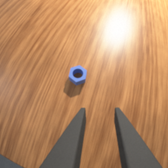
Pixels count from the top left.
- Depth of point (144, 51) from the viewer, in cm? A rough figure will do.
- About 24 centimeters
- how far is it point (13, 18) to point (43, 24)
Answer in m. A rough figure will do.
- About 0.10 meters
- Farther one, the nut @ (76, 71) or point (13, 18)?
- Point (13, 18)
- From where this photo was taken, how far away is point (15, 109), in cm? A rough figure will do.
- About 19 centimeters
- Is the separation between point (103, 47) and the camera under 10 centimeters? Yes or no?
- No
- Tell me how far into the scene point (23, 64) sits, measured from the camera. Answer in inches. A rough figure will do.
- About 9 inches
